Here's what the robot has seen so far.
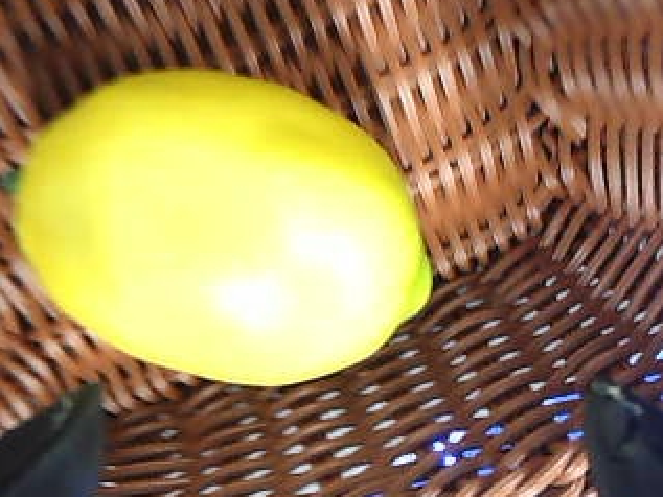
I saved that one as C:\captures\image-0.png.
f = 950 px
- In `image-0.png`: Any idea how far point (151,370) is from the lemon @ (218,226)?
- 0.080 metres.
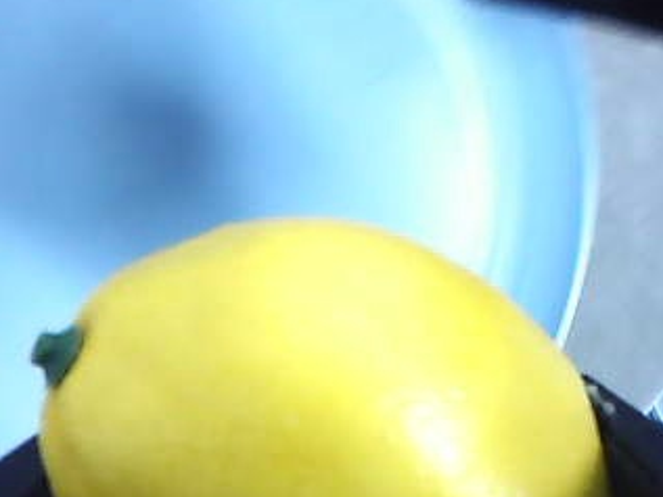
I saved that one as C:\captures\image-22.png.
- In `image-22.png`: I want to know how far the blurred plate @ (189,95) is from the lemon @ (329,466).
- 0.177 metres.
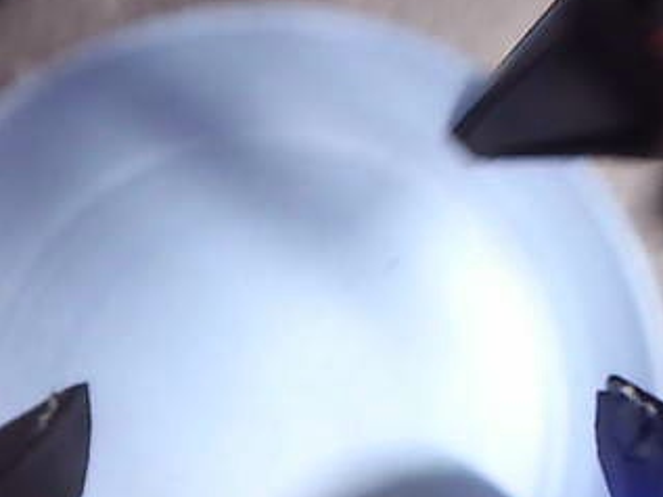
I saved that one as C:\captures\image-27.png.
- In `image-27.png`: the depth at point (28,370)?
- 0.320 metres.
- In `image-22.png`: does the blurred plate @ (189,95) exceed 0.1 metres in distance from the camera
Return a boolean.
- True
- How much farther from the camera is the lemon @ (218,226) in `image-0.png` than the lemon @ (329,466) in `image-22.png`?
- 0.079 metres.
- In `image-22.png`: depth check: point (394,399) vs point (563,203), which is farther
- Point (563,203).
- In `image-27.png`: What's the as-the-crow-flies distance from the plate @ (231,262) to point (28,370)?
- 0.076 metres.
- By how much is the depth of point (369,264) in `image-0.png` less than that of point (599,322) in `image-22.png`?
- 0.224 metres.
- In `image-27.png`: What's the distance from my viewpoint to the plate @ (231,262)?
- 0.335 metres.
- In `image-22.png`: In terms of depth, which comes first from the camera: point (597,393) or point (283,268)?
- Point (283,268).
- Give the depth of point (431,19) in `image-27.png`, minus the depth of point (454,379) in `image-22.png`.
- 0.272 metres.
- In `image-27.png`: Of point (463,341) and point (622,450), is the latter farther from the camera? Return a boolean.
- False
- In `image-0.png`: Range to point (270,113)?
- 0.172 metres.
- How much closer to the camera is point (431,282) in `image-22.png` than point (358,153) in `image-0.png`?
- 0.075 metres.
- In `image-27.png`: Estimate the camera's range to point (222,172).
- 0.344 metres.
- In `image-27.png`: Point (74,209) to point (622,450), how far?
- 0.257 metres.
